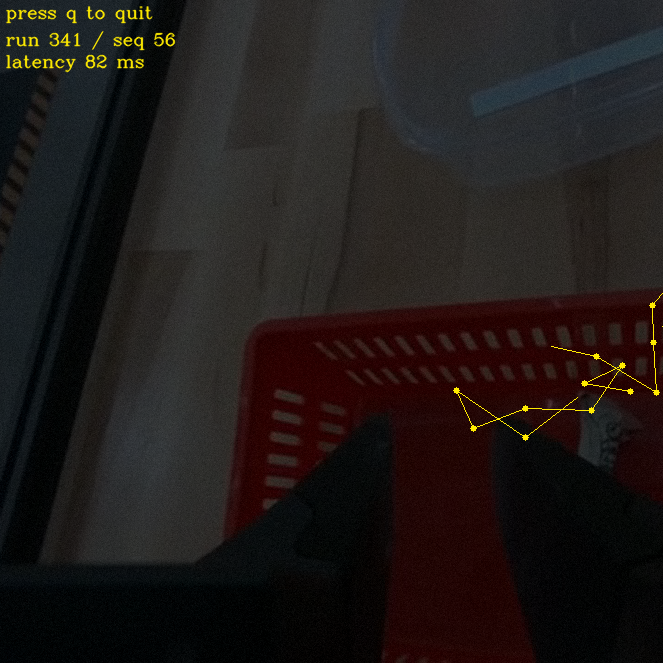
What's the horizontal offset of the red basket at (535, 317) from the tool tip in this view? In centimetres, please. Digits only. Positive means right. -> +2.9
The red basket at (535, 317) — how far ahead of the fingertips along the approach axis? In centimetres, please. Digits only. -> 6.0
